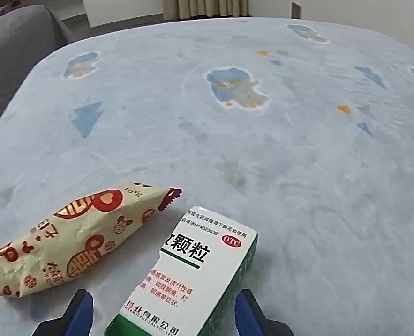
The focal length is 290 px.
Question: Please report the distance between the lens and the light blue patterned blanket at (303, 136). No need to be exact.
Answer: 9 inches

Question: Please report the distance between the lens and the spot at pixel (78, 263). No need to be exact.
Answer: 5 inches

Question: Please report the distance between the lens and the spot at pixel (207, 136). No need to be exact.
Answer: 9 inches

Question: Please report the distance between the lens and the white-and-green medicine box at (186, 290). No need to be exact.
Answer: 4 inches

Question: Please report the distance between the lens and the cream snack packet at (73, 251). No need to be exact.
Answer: 5 inches

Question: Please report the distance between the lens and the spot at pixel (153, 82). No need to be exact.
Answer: 12 inches

